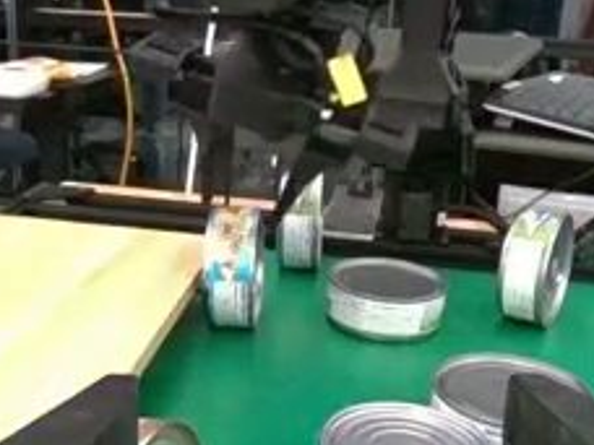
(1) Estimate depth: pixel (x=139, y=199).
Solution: about 830 mm
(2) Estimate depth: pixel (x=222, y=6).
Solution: about 427 mm
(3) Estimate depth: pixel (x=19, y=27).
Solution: about 3032 mm
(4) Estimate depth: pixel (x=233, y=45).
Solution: about 463 mm
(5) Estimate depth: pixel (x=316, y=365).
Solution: about 536 mm
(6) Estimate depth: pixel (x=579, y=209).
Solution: about 875 mm
